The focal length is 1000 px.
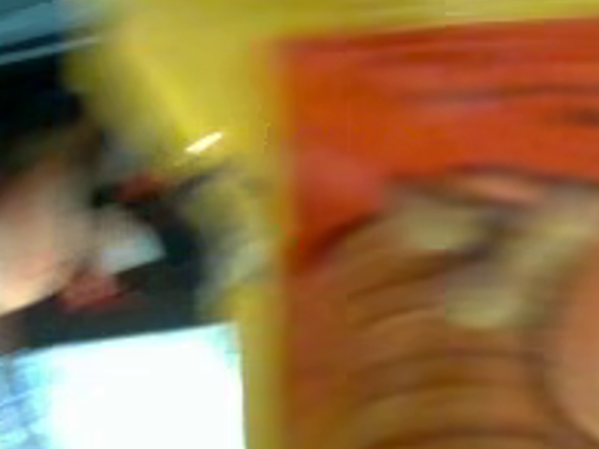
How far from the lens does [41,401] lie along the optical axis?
0.129 meters

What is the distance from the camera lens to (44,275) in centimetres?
12.7

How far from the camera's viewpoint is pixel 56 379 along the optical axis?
0.417ft

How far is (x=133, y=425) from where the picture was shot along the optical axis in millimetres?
128

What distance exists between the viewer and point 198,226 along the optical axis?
0.404ft

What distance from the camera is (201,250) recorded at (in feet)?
0.402

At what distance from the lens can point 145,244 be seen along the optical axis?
124mm
